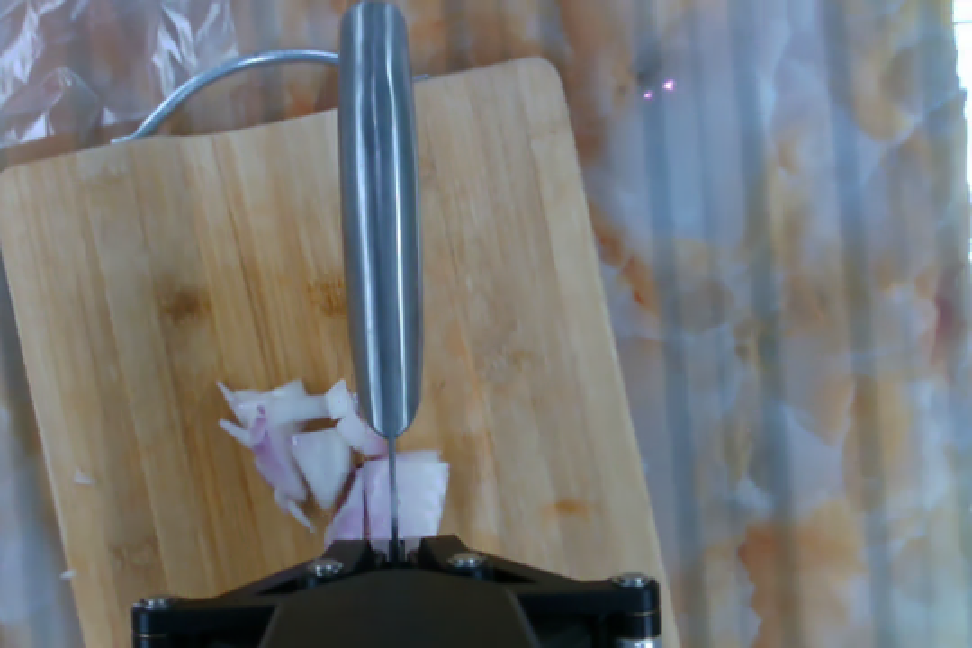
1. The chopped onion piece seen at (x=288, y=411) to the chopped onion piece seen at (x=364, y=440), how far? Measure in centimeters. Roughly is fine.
3 cm.
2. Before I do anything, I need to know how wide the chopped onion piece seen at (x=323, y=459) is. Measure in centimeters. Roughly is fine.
2 cm.
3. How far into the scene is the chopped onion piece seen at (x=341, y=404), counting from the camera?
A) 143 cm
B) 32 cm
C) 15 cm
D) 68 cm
B)
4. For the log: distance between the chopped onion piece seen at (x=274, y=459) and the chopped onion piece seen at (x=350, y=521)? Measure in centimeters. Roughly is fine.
4 cm.
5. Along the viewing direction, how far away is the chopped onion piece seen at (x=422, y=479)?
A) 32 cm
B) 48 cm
A)
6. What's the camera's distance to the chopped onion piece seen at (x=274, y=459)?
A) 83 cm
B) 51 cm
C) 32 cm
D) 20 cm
C)
